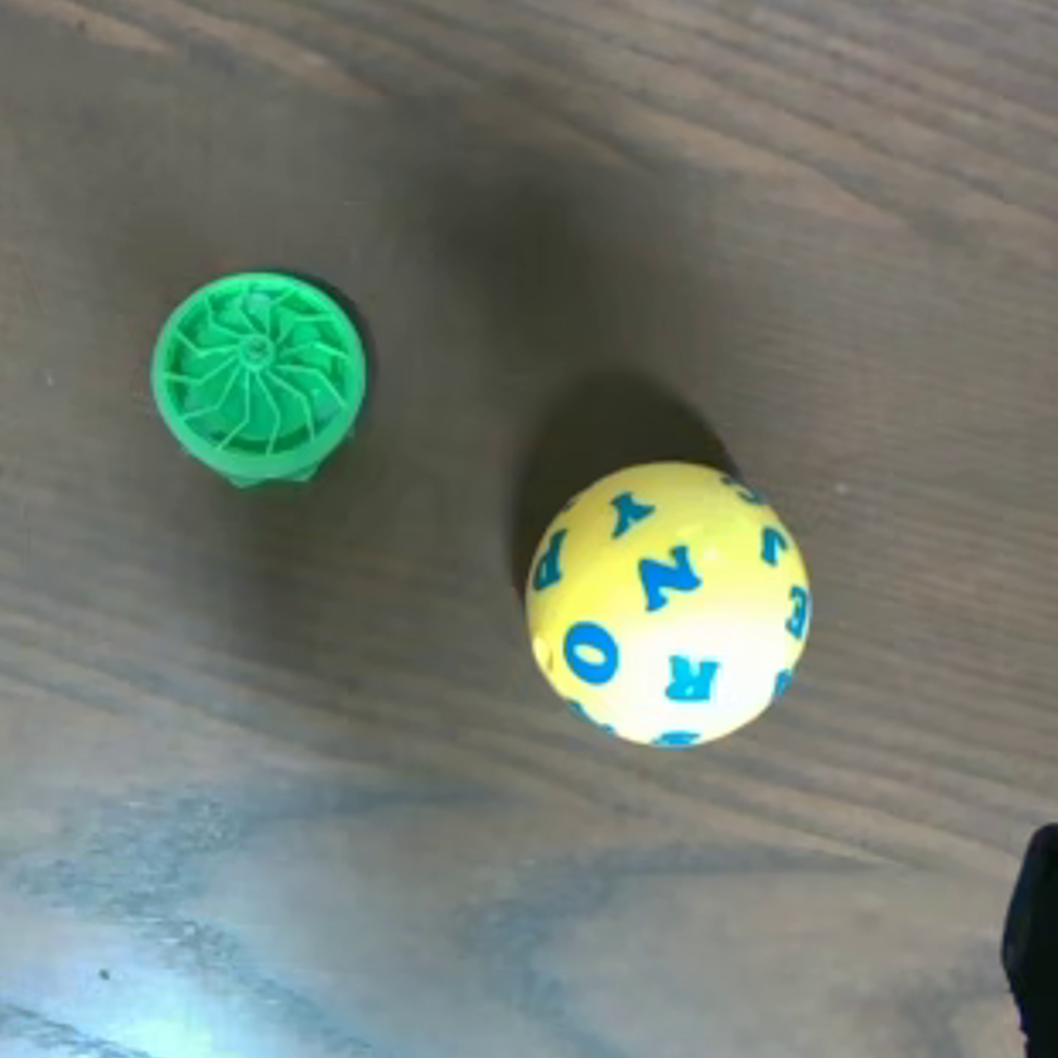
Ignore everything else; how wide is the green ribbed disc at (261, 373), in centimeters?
Just about 5.2 cm.
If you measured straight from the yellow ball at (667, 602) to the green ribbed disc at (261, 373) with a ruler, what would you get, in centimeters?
Around 11.2 cm.
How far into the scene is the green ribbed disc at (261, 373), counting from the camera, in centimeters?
Approximately 27.1 cm.
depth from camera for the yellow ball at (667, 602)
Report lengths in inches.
About 9.2 in from the camera.
